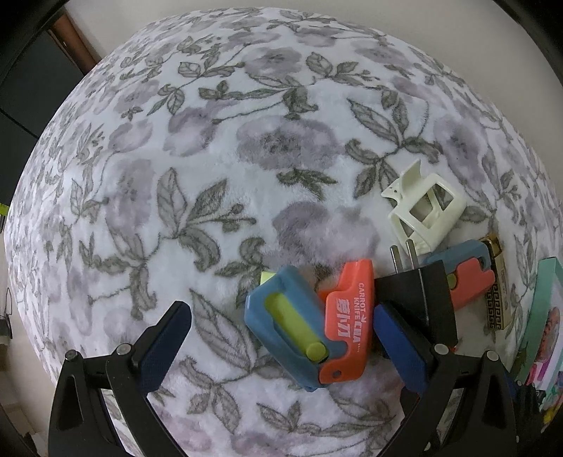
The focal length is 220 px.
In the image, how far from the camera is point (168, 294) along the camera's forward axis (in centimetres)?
12.9

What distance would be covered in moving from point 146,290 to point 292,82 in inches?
8.19

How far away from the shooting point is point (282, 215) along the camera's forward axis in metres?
0.134

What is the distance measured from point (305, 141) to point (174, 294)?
0.139m

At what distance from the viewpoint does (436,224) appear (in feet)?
0.323

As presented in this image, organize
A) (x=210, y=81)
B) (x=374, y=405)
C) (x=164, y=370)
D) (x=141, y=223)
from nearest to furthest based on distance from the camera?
(x=164, y=370) → (x=374, y=405) → (x=141, y=223) → (x=210, y=81)

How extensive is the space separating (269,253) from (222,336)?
0.197 feet

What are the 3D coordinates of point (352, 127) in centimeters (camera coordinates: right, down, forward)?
(5.5, -8.8, 14.4)

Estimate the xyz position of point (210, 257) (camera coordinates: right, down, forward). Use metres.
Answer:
(-0.044, 0.010, 0.132)

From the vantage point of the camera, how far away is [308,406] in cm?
11.1

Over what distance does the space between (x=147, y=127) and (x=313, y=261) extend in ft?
0.635

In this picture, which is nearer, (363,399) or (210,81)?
(363,399)

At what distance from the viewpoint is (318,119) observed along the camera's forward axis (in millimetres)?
146

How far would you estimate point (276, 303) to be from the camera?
10.9cm

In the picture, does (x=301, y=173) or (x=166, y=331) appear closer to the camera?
(x=166, y=331)

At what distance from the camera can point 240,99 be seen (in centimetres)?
15.5

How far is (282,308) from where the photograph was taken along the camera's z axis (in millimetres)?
109

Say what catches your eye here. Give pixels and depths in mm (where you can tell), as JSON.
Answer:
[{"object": "black plug", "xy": [419, 292], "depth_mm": 84}, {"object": "teal box", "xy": [542, 316]}, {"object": "flowered cloth", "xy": [211, 141], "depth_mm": 148}, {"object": "gold lighter", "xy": [496, 285]}]
